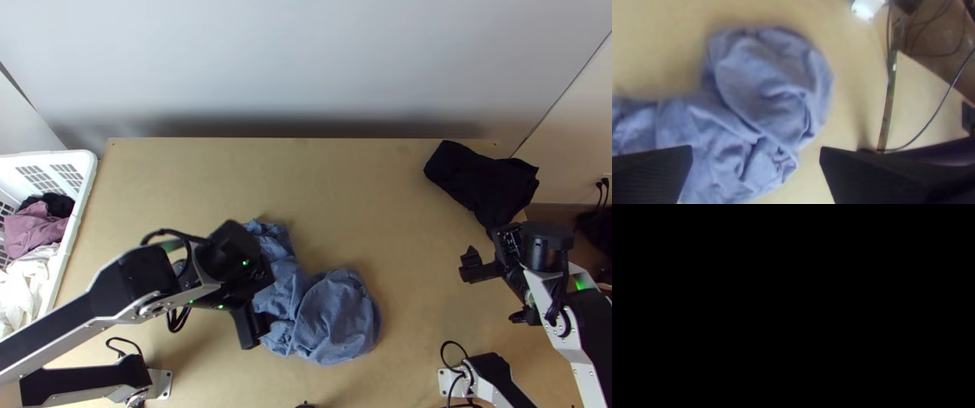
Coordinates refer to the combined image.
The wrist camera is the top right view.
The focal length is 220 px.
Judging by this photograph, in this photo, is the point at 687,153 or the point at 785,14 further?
the point at 785,14

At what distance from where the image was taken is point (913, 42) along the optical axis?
79.9 cm

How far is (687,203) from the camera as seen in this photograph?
0.270 metres

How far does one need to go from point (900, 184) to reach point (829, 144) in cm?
30.7

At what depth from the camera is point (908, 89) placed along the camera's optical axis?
432 mm

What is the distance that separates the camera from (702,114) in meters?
0.271

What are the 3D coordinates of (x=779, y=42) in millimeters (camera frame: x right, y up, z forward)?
(-22, 100, 361)

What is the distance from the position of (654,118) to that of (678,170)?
0.238 meters

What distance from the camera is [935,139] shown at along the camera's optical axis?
420mm

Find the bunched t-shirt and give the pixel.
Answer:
(764,85)

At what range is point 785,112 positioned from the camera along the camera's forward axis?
299 millimetres

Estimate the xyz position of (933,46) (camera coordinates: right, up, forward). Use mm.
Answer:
(551, 203, 718)

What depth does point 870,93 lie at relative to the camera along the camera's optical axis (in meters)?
0.405

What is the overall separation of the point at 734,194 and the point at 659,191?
24.3 cm

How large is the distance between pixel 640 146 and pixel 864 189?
31.0 centimetres

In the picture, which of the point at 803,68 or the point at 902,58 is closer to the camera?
the point at 803,68

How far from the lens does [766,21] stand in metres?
0.396
